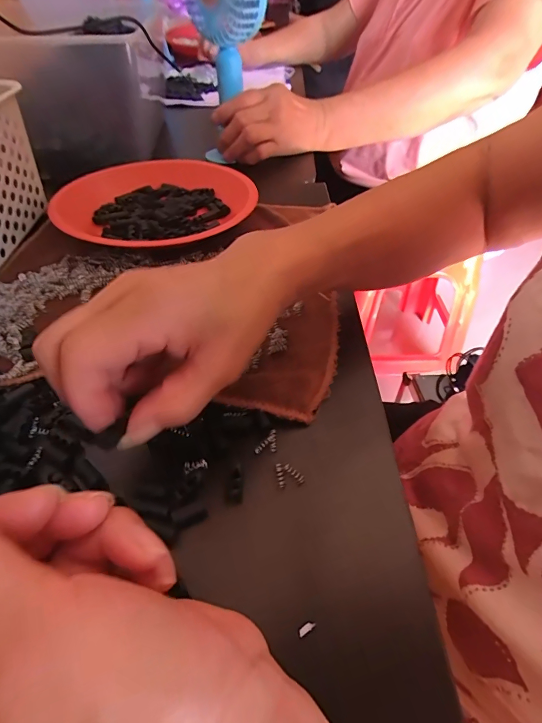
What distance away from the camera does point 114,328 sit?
17.0 centimetres

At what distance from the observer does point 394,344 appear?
1.618 meters

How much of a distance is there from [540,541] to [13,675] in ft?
0.653

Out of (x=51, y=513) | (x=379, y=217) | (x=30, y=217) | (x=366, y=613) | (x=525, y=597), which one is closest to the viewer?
(x=51, y=513)

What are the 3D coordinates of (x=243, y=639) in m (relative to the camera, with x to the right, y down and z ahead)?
(-0.009, 0.087, 0.128)

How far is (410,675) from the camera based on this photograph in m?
0.287

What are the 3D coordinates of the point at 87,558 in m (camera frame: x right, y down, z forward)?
(-0.066, 0.071, 0.147)

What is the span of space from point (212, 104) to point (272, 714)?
86.1 cm

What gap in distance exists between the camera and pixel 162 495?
0.714 ft

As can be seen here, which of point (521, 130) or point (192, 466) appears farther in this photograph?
point (521, 130)

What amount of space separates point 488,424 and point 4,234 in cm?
42.5

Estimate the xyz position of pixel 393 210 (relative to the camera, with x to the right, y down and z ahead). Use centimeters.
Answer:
(8.2, -10.2, 27.4)

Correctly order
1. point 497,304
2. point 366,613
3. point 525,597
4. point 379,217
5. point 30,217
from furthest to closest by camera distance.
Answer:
point 497,304 > point 30,217 > point 366,613 > point 379,217 > point 525,597

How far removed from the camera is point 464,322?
1147 millimetres

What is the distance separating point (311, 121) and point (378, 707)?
611mm

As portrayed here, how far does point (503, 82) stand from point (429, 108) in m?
0.108

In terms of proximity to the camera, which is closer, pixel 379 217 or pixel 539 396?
pixel 539 396

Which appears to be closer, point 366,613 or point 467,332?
point 366,613

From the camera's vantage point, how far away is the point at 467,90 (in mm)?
553

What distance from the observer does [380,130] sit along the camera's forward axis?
22.28 inches

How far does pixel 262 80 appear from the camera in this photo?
2.851 feet

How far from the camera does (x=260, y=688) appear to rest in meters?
0.110

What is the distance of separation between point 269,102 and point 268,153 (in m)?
0.057
